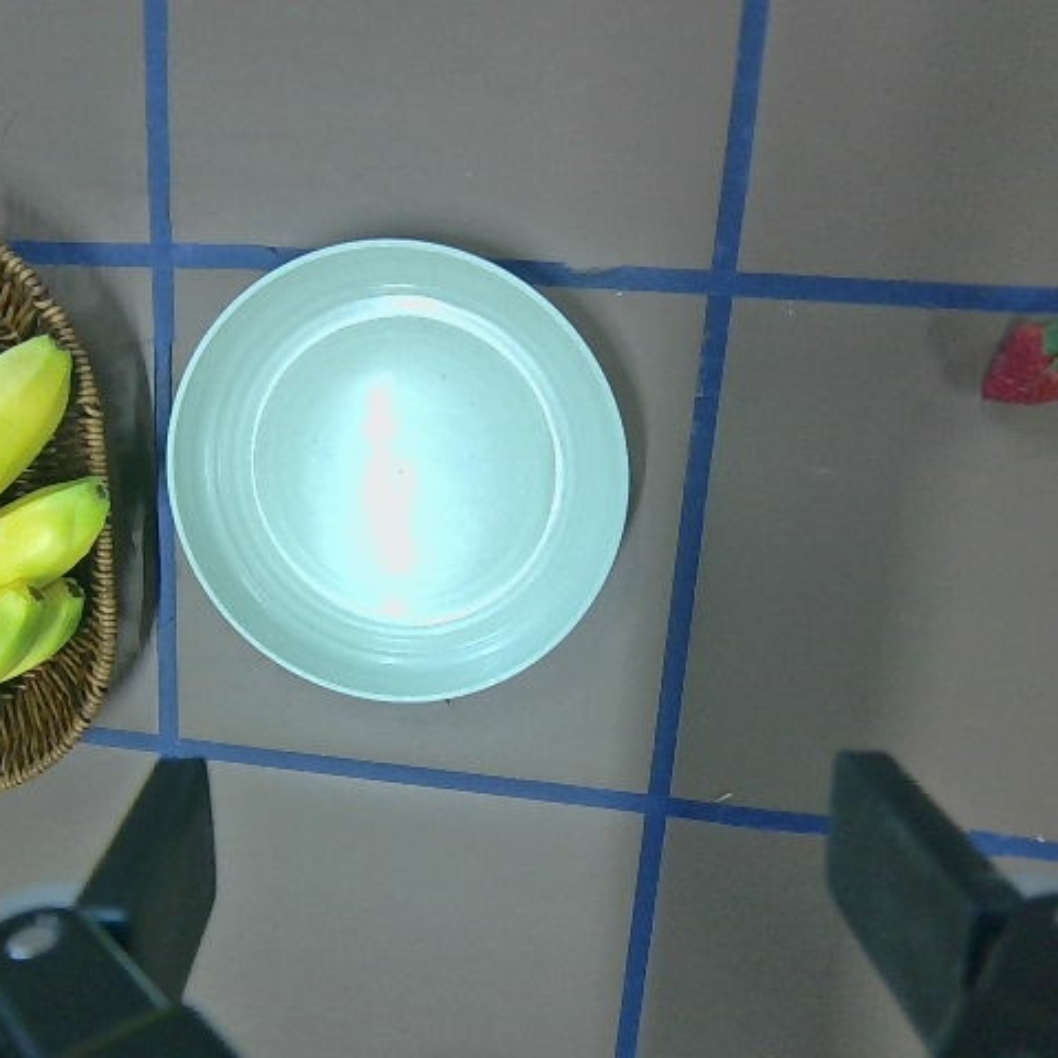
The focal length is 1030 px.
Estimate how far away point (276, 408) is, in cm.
44.6
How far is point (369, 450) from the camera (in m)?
0.447
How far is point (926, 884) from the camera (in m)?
0.114
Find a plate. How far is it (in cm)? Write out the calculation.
Pixel: (400, 457)
Edges: (168, 470), (627, 470)
Apparent size = 627 - 168 = 459 px
Real size ≈ 19.4 cm
Distance from the camera = focal length · real size / apparent size = 1030 · 19.4 / 459 = 43.5 cm
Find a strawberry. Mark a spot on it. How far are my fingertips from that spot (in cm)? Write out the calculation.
Where the fingertips would meet: pixel (518, 776), depth ≈ 15.9 cm
Strawberry: pixel (1041, 362), depth ≈ 37.7 cm
Ahead = object depth - fingertip depth = 37.7 - 15.9 = 21.8 cm
Right of the fingertips ≈ 20.7 cm
Down from the fingertips ≈ -9.9 cm
Straight-line distance = √(ahead² + right² + down²) = √(21.8² + 20.7² + (-9.9)²) = 31.7 cm
